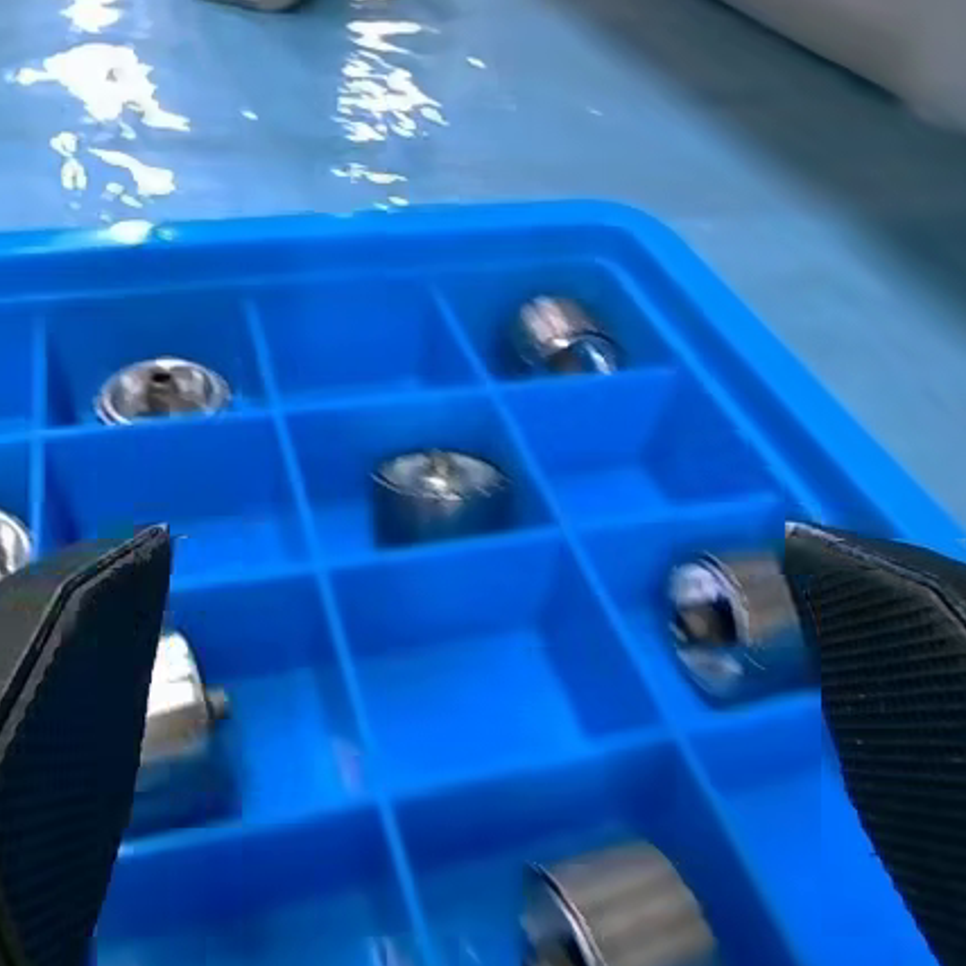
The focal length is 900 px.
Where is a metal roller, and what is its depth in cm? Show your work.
Pixel: (616, 930)
Edge pixels: (521, 925), (706, 925)
Size in pixels = 706 - 521 = 185 px
Physical size ~ 2.7 cm
Distance from the camera = focal length * physical size / size in pixels = 900 * 2.7 / 185 = 13.1 cm
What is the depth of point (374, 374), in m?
0.252
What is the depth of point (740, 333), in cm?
21.6
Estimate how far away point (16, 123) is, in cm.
39.3
